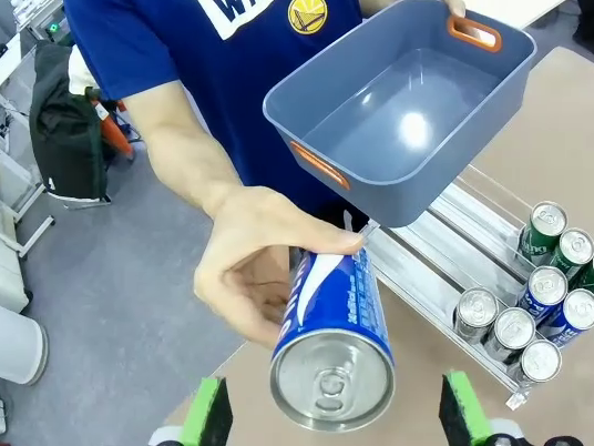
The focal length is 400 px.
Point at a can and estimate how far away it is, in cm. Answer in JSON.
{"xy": [333, 333], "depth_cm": 16.9}
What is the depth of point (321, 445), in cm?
55.7
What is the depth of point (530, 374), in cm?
42.3
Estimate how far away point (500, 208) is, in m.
0.64
